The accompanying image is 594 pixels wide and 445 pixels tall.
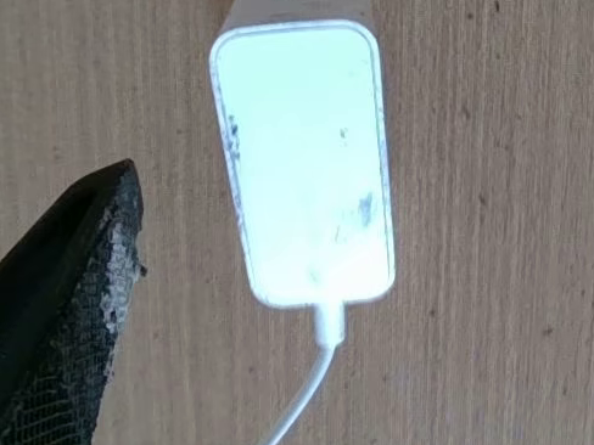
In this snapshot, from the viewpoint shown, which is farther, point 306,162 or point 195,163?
point 195,163

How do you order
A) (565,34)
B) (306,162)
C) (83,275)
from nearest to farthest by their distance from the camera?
(83,275), (306,162), (565,34)

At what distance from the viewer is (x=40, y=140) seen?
0.206 m

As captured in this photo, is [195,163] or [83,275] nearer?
[83,275]

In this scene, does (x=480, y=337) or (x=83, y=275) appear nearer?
(x=83, y=275)

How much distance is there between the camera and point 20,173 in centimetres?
20.8

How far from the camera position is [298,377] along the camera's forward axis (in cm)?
21.2

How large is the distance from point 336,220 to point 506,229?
2.92 inches

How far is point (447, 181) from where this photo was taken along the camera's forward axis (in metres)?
0.198

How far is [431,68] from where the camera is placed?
0.193 m

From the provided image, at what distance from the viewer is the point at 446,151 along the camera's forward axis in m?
0.197

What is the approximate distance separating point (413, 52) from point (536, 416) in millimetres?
101

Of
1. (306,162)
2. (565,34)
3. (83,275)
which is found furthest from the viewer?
(565,34)

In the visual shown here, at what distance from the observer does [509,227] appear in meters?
0.199

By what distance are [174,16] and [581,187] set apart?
0.357 ft

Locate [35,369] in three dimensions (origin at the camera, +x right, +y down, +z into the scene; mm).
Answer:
(-25, 14, 81)

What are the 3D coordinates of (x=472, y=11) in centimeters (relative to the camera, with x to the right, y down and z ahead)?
(4.3, -5.1, 19.0)

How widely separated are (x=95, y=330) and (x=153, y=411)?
4.92 inches

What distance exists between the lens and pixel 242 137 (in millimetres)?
137

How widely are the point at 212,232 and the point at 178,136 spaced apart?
0.026 metres

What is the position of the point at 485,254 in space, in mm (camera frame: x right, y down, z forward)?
(48, 8, 201)

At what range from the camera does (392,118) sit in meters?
0.197

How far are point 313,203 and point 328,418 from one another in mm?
92
